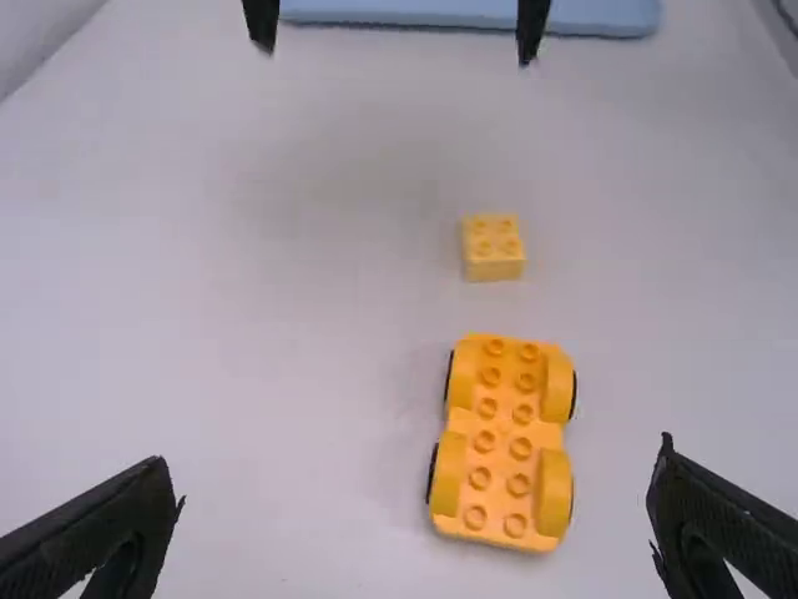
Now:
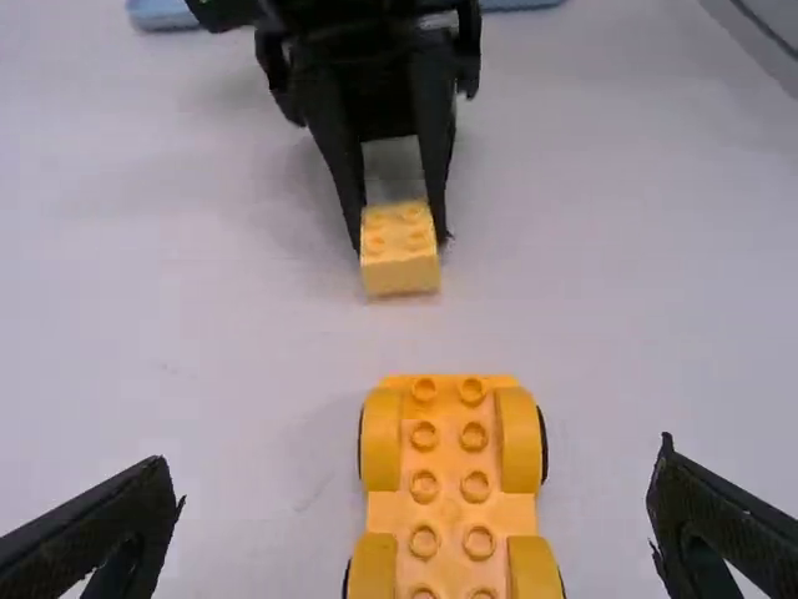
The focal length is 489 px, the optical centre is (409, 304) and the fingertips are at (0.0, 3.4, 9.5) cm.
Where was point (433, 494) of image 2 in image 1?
[493, 414]
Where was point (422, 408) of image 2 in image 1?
[492, 359]
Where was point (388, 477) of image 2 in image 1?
[464, 399]
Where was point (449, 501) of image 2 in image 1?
[504, 420]
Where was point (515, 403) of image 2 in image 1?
[558, 365]
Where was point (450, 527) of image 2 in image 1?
[503, 435]
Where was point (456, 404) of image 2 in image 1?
[517, 360]
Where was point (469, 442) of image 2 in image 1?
[522, 385]
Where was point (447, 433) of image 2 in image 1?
[507, 377]
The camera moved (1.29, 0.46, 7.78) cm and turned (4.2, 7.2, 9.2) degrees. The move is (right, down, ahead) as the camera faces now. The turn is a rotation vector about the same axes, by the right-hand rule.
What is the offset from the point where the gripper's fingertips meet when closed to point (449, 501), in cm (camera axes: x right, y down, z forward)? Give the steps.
In image 1: (504, 420)
Lens distortion: small
Corrected for the turn = (504, 420) rotated by (-4.2, -7.2, -9.2) degrees = (463, 444)
Shift in y = 444 - 501 = -57 px
Pixels from centre = 444 - 304 = 140 px
Depth = (focal length · move down - pixels from centre · move ahead) / shift = (489 · 0.46 - 140 · 7.78) / (-57) = (224.94 - 1089.2) / (-57) = -864.26 / (-57) = 15.2 cm
Right of the camera = (x - centre x) · depth / focal length = (449 - 409) · 15.2 / 489 = 1.2 cm
Down from the camera = (y - centre y) · depth / focal length = (501 - 304) · 15.2 / 489 = 6.1 cm
Offset = (right, down, depth) - fingertips = (1.2, 6.1, 15.2) - (0.0, 3.4, 9.5) = (1.2, 2.7, 5.7) cm
Between the fingers? no
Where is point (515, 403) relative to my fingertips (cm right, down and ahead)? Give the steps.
In image 1: (558, 365)
Lens distortion: small
Corrected for the turn = (558, 365) rotated by (-4.2, -7.2, -9.2) degrees = (505, 380)
Shift in y = 380 - 403 = -23 px
Pixels from centre = 380 - 304 = 76 px
Depth = (focal length · move down - pixels from centre · move ahead) / shift = (489 · 0.46 - 76 · 7.78) / (-23) = (224.94 - 591.28) / (-23) = -366.34 / (-23) = 15.9 cm
Right of the camera = (x - centre x) · depth / focal length = (515 - 409) · 15.9 / 489 = 3.4 cm
Down from the camera = (y - centre y) · depth / focal length = (403 - 304) · 15.9 / 489 = 3.2 cm
Offset = (right, down, depth) - fingertips = (3.4, 3.2, 15.9) - (0.0, 3.4, 9.5) = (3.4, -0.2, 6.4) cm
Between the fingers? no
